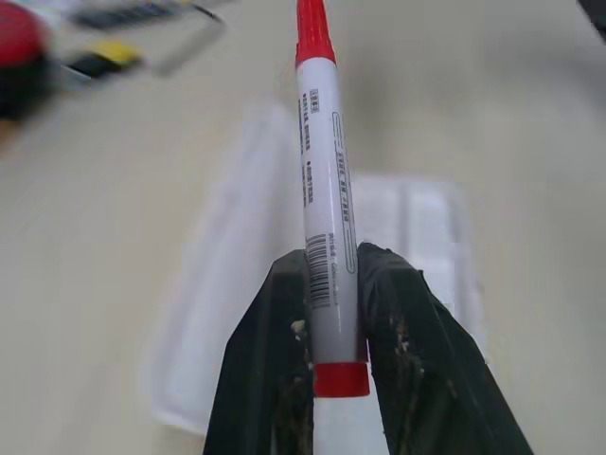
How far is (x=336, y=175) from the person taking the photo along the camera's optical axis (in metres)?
0.11

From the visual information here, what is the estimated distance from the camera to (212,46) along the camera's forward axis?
0.50m

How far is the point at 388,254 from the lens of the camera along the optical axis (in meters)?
0.09

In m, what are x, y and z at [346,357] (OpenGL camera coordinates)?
(0.010, -0.029, -0.084)

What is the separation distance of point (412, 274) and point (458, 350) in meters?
0.02

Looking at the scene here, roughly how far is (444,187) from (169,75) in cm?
36.0

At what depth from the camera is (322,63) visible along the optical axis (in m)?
0.13

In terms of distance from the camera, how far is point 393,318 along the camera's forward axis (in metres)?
0.07

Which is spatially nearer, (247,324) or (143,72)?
(247,324)

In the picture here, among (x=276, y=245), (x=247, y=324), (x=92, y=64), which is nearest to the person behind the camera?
(x=247, y=324)

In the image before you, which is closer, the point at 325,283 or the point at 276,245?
the point at 325,283

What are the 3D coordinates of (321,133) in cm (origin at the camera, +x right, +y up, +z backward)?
(0.6, 3.0, -11.6)

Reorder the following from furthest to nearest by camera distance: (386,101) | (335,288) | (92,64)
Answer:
(92,64)
(386,101)
(335,288)

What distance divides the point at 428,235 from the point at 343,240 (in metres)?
0.18

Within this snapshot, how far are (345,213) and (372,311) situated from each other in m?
0.03

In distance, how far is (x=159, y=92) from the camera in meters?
0.44

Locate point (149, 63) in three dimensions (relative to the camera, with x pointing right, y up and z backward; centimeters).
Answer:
(-20.3, 21.9, -49.0)

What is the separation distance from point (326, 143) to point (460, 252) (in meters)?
0.18

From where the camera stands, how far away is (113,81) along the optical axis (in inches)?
18.44

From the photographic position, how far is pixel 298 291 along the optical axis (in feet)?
0.24

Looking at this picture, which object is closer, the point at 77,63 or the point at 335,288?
the point at 335,288

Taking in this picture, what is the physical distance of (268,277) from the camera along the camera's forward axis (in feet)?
0.26

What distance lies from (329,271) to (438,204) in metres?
0.21
